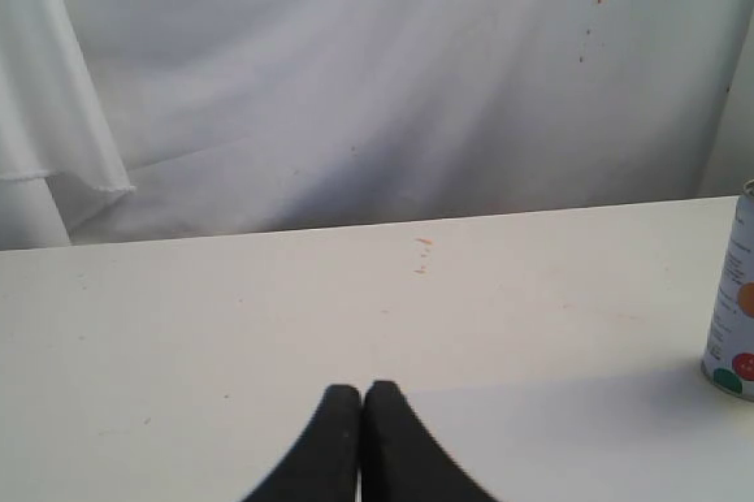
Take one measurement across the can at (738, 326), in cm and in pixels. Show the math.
Physical size ≈ 13.0 cm
Opposite edges: (738, 199), (738, 396)
Apparent size = 396 - 199 = 197 px
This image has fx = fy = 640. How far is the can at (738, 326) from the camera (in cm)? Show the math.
Distance = focal length · physical size / apparent size = 640 · 13.0 / 197 = 42.2 cm
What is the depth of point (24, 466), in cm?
40.8
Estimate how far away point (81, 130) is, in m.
0.77
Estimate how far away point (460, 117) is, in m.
0.81
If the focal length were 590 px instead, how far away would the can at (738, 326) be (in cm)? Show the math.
Distance = focal length · physical size / apparent size = 590 · 13.0 / 197 = 38.9 cm
